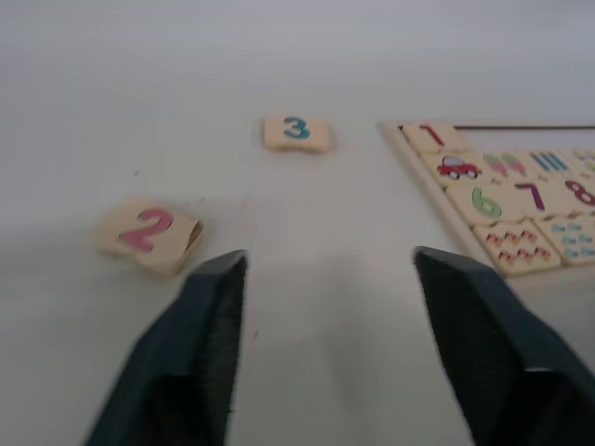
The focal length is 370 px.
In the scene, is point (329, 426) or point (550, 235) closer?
point (329, 426)

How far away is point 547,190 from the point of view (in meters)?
0.206

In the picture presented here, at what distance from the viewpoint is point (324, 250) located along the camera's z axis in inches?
5.92

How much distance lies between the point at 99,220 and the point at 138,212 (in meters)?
0.015

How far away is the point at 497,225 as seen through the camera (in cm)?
17.7

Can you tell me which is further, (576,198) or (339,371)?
(576,198)

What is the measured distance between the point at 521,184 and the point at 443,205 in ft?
0.192

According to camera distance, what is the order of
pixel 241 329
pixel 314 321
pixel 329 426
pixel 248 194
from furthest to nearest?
pixel 248 194, pixel 314 321, pixel 329 426, pixel 241 329

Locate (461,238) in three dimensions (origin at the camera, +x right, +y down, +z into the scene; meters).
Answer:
(0.077, 0.008, 0.169)

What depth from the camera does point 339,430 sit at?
0.107 metres

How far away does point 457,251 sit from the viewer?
0.167 meters

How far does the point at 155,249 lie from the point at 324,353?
2.77 inches

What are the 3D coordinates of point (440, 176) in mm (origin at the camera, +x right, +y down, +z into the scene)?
(76, -25, 193)

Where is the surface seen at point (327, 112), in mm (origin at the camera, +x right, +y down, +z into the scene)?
(18, -65, 218)

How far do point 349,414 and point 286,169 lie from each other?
11.1 cm

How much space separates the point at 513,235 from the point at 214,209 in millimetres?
141

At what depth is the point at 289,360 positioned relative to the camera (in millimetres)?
118

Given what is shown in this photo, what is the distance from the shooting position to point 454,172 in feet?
0.649

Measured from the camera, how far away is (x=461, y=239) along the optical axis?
16.9cm

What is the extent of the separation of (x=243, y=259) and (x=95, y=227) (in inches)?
3.01

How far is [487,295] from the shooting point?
67 mm

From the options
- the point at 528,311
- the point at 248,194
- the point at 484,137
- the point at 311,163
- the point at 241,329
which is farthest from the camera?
the point at 484,137
